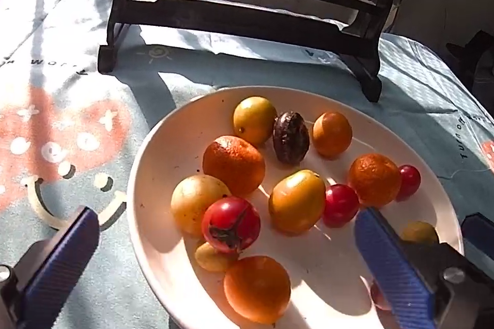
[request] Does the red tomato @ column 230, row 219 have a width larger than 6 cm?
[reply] nope
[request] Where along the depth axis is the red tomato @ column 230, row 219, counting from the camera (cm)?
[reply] 15.6 cm
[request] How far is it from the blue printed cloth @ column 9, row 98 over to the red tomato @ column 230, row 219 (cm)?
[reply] 22.7 cm
